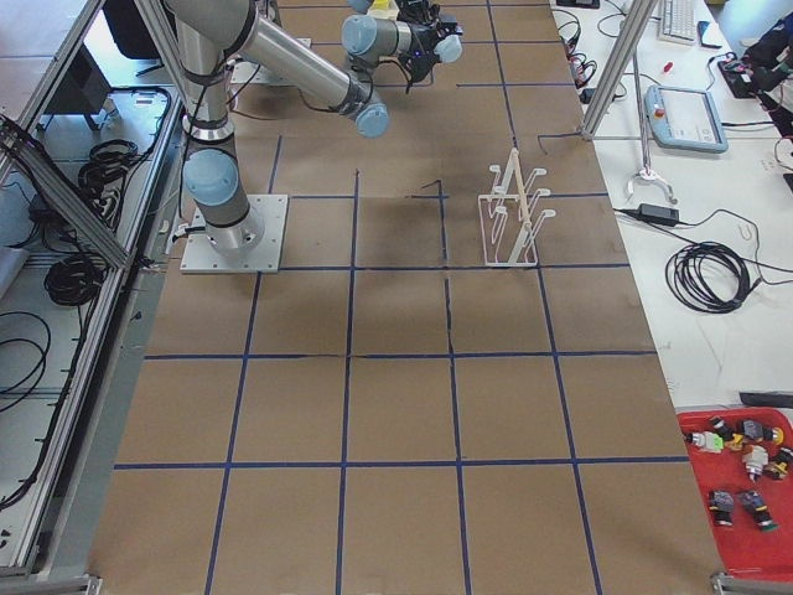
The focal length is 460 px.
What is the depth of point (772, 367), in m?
1.11
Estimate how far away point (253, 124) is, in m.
1.44
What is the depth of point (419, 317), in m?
1.11
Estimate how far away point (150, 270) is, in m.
2.13
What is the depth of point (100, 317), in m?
1.85
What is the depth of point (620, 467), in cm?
93.2
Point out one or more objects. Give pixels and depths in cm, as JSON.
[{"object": "aluminium frame post", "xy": [636, 25], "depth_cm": 110.1}, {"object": "white keyboard", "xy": [675, 25], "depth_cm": 177.0}, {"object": "coiled black cable", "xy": [710, 277], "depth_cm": 123.6}, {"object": "red parts tray", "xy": [731, 450], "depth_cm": 100.8}, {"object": "blue teach pendant", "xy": [678, 118], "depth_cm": 151.4}, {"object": "black power adapter", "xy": [653, 213], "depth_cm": 133.5}]
